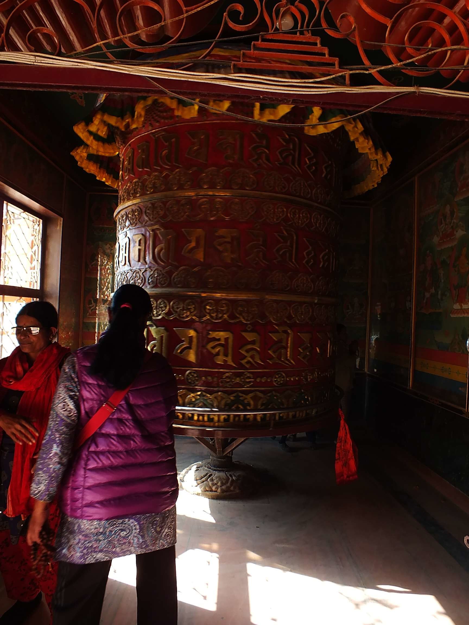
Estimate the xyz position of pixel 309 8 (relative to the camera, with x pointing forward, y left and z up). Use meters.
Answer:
(2.77, -0.51, 2.07)

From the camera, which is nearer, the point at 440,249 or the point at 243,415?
the point at 243,415

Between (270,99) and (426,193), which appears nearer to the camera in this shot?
(270,99)

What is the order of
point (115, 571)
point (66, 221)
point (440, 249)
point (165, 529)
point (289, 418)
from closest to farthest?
point (165, 529)
point (115, 571)
point (289, 418)
point (440, 249)
point (66, 221)

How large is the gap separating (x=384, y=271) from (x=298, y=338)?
279 cm

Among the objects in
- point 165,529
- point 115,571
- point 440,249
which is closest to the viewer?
point 165,529

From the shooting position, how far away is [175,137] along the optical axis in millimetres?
2736

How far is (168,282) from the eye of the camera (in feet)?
8.96

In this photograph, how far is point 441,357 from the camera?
146 inches

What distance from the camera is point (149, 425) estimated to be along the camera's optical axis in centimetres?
144

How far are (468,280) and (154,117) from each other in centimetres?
277

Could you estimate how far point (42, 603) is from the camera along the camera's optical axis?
200cm

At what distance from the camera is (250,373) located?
2.69 metres

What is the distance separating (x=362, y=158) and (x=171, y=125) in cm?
171

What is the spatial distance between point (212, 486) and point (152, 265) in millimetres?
1901

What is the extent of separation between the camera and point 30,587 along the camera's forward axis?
6.25ft

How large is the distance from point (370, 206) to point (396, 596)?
175 inches

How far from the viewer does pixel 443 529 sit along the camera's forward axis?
2859 mm

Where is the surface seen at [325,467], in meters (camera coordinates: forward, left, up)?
(4.01, -0.89, -1.52)

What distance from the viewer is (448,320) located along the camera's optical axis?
12.0 feet

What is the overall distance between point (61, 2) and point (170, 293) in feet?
5.15

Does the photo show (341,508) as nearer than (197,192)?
No

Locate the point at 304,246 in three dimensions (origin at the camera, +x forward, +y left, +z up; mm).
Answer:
(2834, -489, 458)
